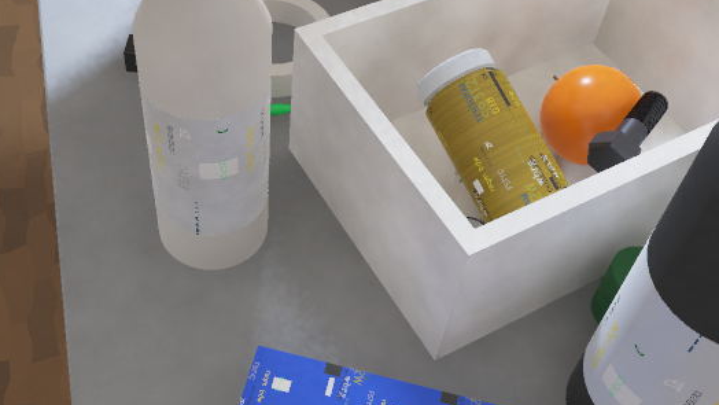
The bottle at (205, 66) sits 48 centimeters from the camera.
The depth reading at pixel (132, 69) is 73 centimeters.
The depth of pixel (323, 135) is 63 centimeters.
